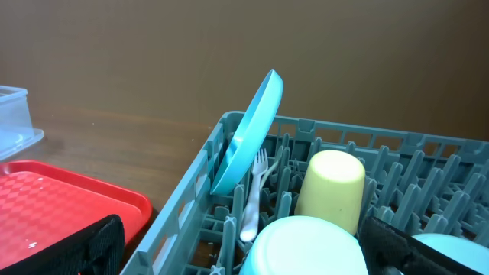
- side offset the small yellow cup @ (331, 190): right by 9 cm
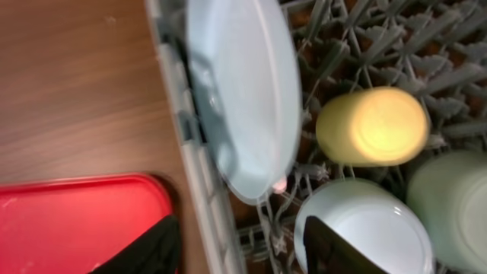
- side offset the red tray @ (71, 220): left by 22 cm
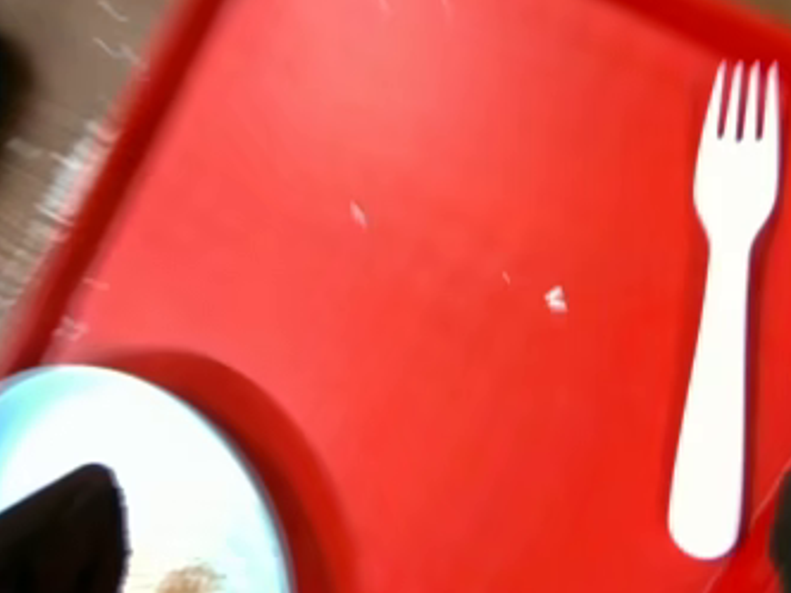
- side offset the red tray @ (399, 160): left by 2 cm
